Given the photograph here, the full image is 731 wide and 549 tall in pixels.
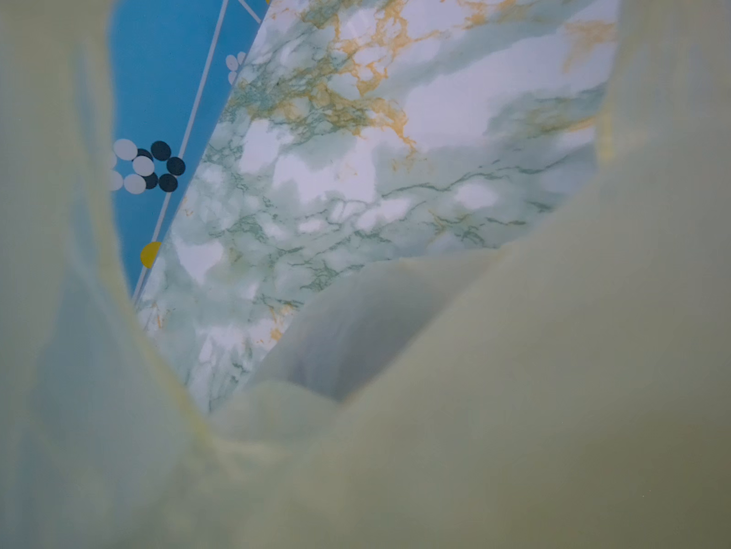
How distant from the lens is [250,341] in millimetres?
176

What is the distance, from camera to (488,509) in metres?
0.10

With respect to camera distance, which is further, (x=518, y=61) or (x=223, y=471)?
(x=223, y=471)

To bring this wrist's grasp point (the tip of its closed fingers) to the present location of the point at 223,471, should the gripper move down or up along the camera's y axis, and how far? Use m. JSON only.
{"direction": "down", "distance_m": 0.045}

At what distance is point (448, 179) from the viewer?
0.459 ft

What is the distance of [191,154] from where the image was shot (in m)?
0.31

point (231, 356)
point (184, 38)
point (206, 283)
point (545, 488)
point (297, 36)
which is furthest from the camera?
point (184, 38)

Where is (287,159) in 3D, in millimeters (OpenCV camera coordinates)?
(-51, -71, 200)

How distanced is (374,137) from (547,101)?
82 millimetres

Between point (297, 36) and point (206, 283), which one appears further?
point (297, 36)

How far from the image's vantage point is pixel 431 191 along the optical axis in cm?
14.3

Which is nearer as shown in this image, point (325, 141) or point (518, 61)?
point (518, 61)

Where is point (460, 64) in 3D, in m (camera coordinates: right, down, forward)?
(0.048, -0.099, 0.152)

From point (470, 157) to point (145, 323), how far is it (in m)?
0.25

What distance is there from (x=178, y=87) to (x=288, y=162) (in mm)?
186

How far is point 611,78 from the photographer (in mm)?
118

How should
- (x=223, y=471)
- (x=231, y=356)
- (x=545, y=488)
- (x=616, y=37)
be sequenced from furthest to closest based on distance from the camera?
(x=231, y=356) > (x=223, y=471) > (x=616, y=37) > (x=545, y=488)

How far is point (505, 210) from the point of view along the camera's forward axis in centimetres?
12.4

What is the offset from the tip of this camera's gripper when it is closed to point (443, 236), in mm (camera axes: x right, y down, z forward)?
(33, -65, 39)

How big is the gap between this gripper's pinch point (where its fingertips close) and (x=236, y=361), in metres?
0.11

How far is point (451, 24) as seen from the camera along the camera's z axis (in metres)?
0.16

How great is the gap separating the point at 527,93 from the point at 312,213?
118 mm

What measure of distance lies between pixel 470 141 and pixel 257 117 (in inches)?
6.60

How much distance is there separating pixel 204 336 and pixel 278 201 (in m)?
0.09

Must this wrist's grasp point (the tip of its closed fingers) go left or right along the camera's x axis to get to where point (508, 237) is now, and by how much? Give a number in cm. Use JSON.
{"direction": "right", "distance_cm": 5.6}

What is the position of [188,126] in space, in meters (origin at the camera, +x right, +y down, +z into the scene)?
(-0.176, -0.137, 0.303)

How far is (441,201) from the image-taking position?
139mm
